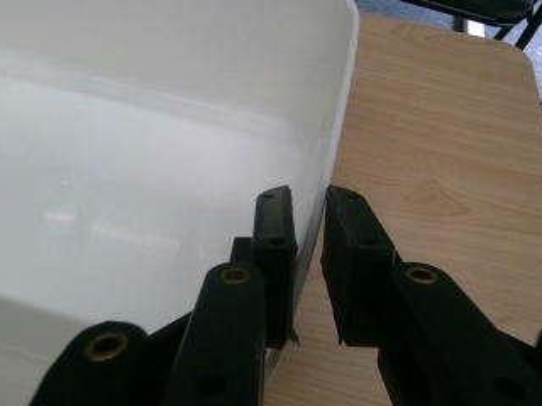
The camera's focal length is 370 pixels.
<question>Which of the spot at pixel column 143, row 347 and the spot at pixel column 385, row 105 is the camera farther from?</question>
<answer>the spot at pixel column 385, row 105</answer>
<question>camera to the spot at pixel column 188, row 351 longer than camera to the spot at pixel column 51, row 120?</question>
<answer>no</answer>
<question>How far away does the spot at pixel column 275, row 149 sit from the point where this was shot?</question>
<answer>9.1 inches</answer>
<question>Estimate the camera's range to the spot at pixel column 190, row 290.</question>
<answer>7.2 inches</answer>
<question>What's the camera's distance to the spot at pixel column 7, row 207?</question>
<answer>7.9 inches</answer>
<question>What is the distance between the spot at pixel column 188, row 351 and the spot at pixel column 143, row 347, measured point to point?</question>
<answer>0.4 inches</answer>
